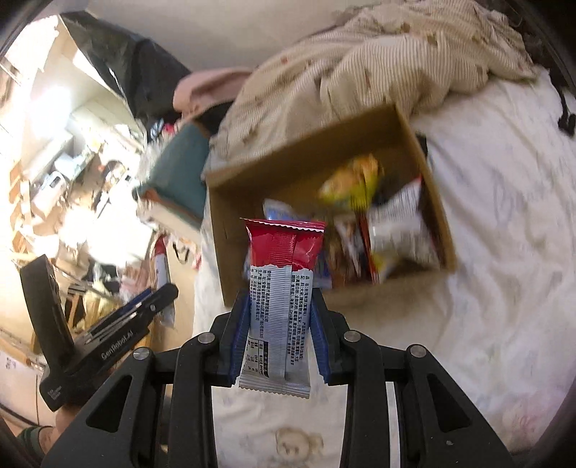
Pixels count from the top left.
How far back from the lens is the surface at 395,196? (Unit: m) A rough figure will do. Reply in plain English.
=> Depth: 0.20 m.
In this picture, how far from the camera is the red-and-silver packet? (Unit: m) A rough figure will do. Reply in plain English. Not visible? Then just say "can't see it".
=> Somewhere near 0.11 m.
